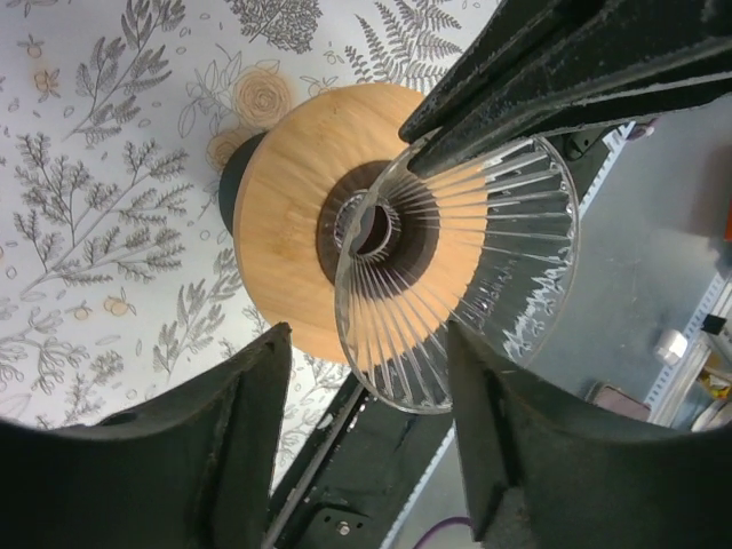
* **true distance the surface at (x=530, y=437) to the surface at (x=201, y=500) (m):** 0.053
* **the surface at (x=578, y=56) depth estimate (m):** 0.080
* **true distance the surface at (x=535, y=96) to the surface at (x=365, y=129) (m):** 0.096
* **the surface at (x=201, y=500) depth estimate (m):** 0.071
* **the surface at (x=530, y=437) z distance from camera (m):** 0.070
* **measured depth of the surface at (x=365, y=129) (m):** 0.175
